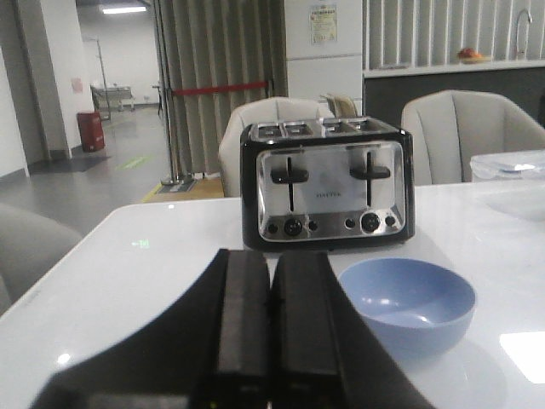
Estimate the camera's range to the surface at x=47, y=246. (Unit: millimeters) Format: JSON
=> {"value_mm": 717}
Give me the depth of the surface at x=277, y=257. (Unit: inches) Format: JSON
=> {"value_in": 24.9}
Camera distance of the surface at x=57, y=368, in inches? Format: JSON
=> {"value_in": 16.6}
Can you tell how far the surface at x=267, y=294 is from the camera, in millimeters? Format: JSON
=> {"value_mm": 98}
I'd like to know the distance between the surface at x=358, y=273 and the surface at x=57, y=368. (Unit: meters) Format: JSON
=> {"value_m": 0.328}
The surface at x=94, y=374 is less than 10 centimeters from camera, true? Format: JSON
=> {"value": true}
